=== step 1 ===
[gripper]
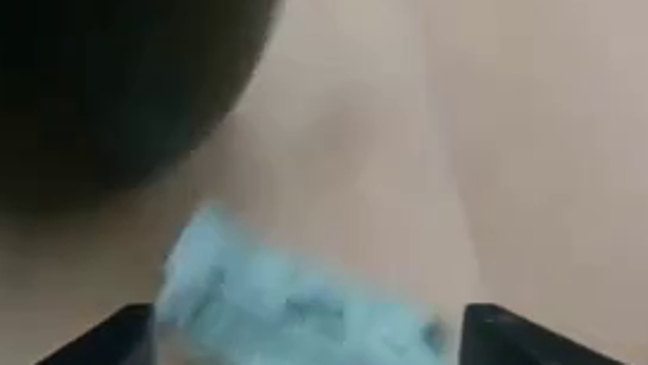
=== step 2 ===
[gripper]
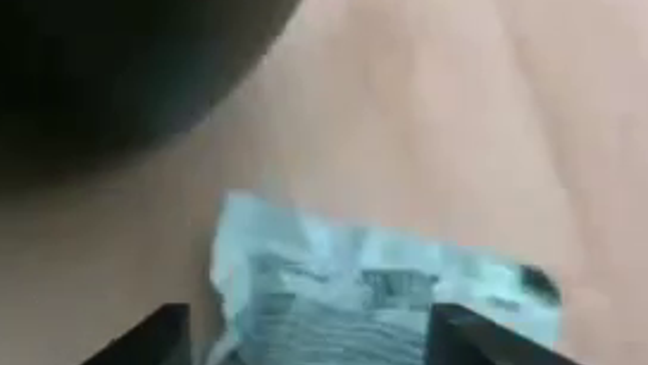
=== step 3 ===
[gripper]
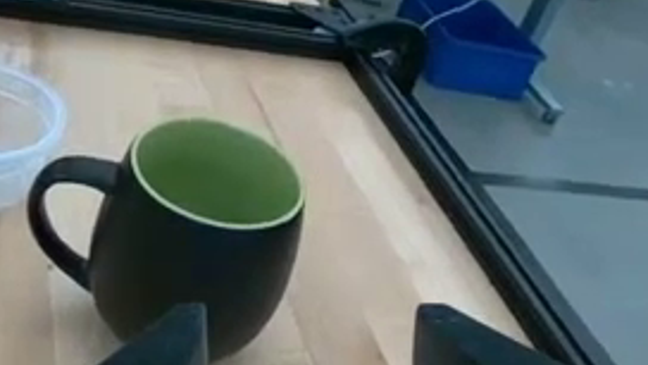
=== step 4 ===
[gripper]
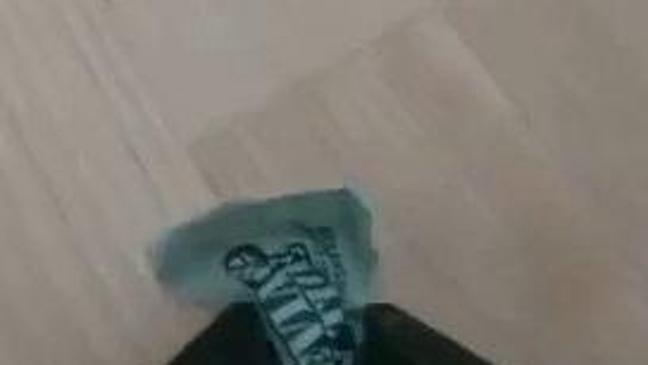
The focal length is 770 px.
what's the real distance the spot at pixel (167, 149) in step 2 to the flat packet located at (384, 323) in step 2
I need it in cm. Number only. 4.4
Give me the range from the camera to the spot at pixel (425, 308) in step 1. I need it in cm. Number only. 14.7
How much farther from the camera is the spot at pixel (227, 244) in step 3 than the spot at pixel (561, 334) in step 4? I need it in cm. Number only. 22.3
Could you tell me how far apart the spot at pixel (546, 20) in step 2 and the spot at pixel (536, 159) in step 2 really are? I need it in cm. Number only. 3.1
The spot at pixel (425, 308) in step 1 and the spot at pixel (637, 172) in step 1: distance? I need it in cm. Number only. 6.1
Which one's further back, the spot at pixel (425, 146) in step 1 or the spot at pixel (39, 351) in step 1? spot at pixel (425, 146) in step 1
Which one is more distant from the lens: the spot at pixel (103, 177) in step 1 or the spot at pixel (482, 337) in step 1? spot at pixel (103, 177) in step 1
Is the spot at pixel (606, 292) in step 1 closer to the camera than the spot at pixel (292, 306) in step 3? yes
